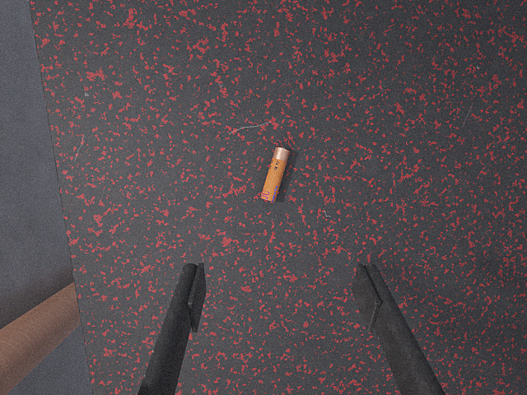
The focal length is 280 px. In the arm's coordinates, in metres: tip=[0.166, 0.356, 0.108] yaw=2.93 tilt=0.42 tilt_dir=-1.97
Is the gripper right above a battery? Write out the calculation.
Battery: at (275, 174)
Going straight down, the gripper lands at: (257, 224)
Error right in the image ~ 0.015 m
Error up in the image ~ 0.049 m
Image right, in the arm's axes = (cos(yaw), sin(yaw)) = (cos(2.93), sin(2.93)) = (-0.978, 0.210)
Image up, in the arm's axes = (-sin(yaw), cos(yaw)) = (-0.210, -0.978)
Move = error right * image right + error up * image up = 0.015 * (-0.978, 0.210) + 0.049 * (-0.210, -0.978) = (-0.025, -0.045) m
Goal = tip + move = (0.166, 0.356) + (-0.025, -0.045) = (0.141, 0.311) m
Length of the move = sqrt((-0.025)**2 + (-0.045)**2) = 0.051 m
Lined up (within 0.02 m)? 0.051 >= 0.02, so no
